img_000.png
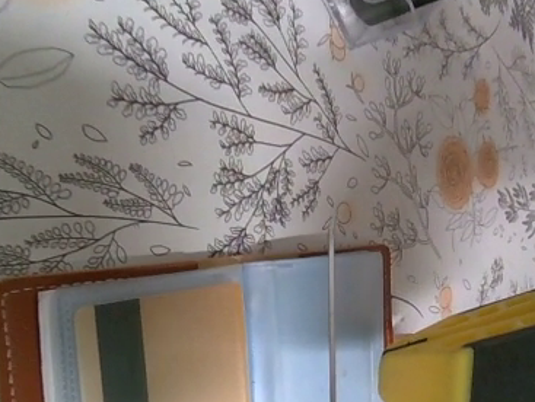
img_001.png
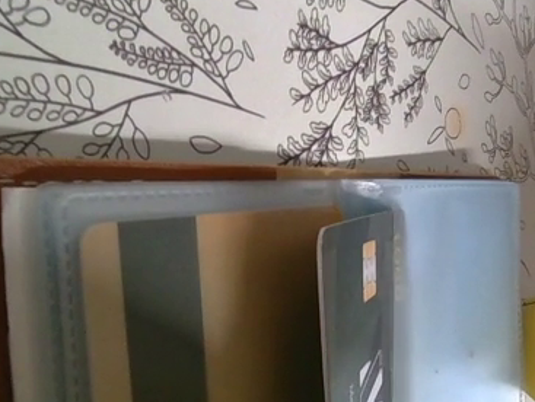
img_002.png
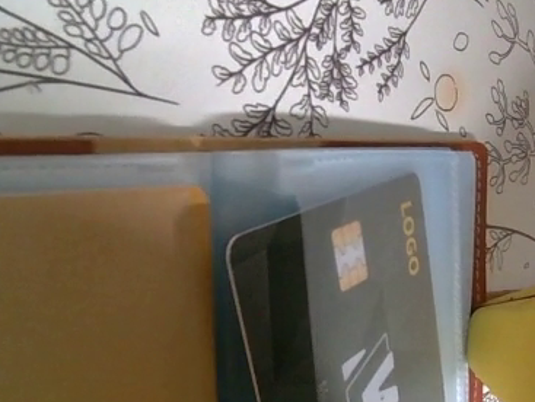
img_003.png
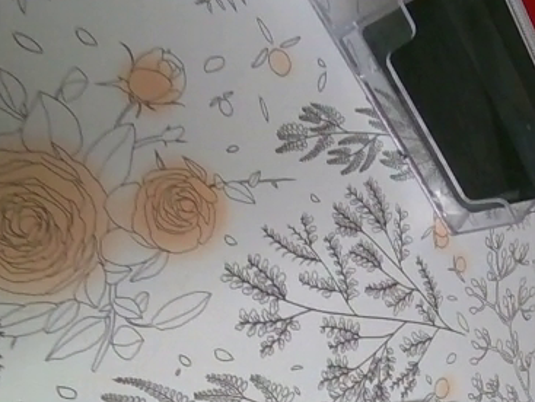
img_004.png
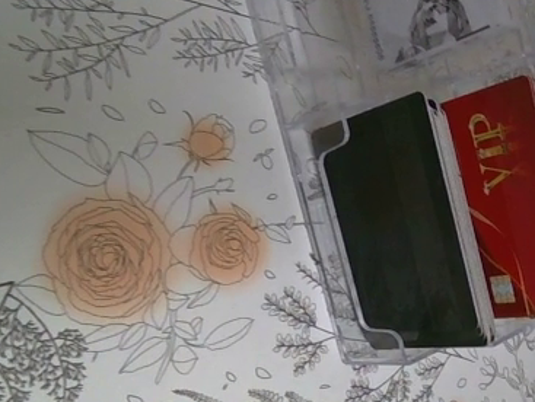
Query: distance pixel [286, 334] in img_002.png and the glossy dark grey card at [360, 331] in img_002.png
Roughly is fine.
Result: My estimate is 20 mm.
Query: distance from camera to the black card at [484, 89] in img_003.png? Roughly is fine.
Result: Around 206 mm.
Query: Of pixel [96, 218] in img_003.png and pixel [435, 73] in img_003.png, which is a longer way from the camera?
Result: I'd go with pixel [435, 73] in img_003.png.
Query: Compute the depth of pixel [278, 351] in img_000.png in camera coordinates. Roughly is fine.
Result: Looks like 188 mm.
